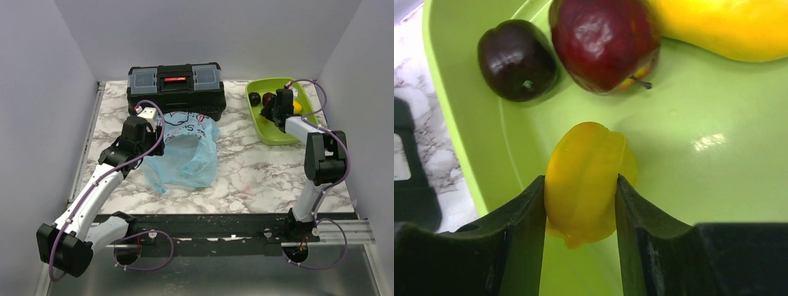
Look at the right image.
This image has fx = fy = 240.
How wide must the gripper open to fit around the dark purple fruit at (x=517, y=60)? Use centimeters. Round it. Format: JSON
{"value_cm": 6}
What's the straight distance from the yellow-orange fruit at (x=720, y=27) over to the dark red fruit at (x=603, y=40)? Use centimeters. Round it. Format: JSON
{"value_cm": 7}
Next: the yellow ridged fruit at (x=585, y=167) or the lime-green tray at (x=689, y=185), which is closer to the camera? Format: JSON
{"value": "yellow ridged fruit"}
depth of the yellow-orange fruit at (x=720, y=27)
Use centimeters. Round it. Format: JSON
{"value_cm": 15}
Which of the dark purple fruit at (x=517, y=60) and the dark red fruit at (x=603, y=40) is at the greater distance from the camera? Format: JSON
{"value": "dark purple fruit"}
